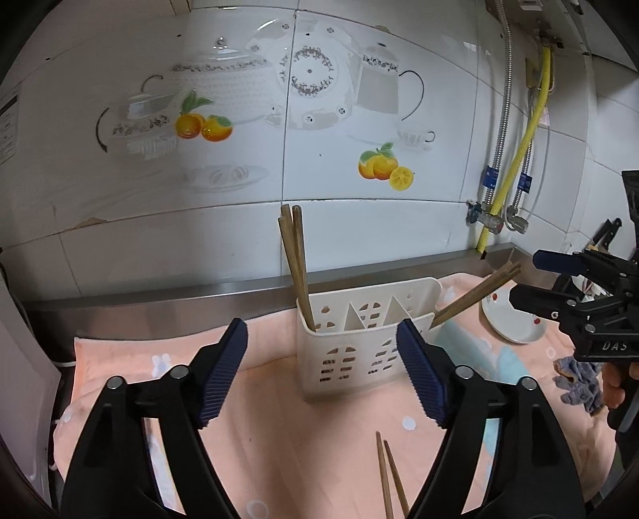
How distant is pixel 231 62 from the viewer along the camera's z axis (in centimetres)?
18.8

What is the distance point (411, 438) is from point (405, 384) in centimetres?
9.2

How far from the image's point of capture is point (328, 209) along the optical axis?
32.3 cm

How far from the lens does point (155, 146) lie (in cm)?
20.4

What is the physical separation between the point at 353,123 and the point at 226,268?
9.83 inches

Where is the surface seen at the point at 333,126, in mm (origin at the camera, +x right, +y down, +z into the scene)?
(14, -159, 268)

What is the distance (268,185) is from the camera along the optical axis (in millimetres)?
278

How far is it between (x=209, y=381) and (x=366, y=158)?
305mm

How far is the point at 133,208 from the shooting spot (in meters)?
0.23

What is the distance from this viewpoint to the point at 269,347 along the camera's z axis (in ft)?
1.06

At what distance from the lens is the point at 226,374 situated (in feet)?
0.29

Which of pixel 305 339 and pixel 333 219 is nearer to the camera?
pixel 305 339

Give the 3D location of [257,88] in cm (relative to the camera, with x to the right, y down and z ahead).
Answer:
(-7.0, -18.5, 21.5)

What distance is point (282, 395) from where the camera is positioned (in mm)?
292

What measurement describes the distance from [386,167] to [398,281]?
19.0cm

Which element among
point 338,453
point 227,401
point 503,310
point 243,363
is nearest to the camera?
point 338,453

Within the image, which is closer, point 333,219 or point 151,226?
point 151,226

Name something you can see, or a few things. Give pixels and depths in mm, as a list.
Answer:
- small white plate [513, 317]: 429 mm
